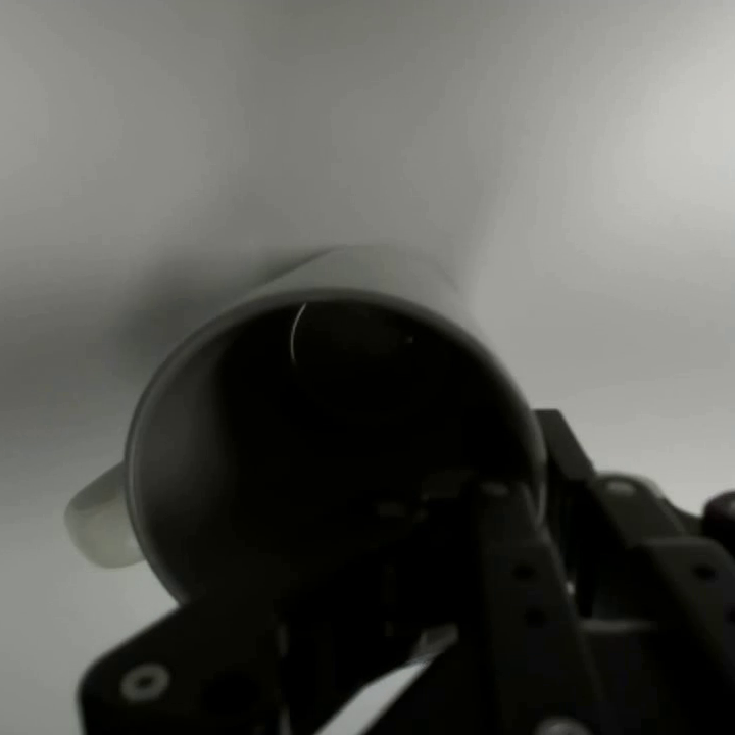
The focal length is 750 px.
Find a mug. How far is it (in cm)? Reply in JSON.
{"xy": [336, 399], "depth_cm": 26.9}
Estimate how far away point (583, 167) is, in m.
0.25
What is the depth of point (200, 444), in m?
0.18
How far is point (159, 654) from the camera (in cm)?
8.9
